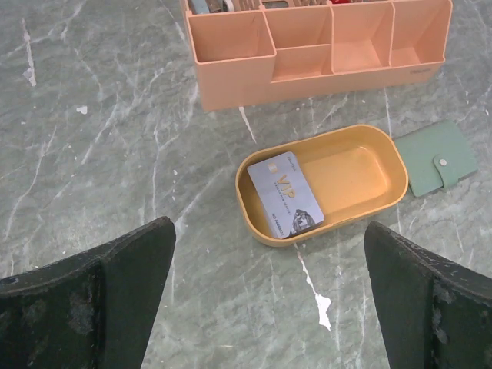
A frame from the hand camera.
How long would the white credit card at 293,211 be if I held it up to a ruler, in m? 0.087 m
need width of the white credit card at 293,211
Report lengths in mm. 53 mm
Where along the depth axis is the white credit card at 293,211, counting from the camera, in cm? 34.8 cm
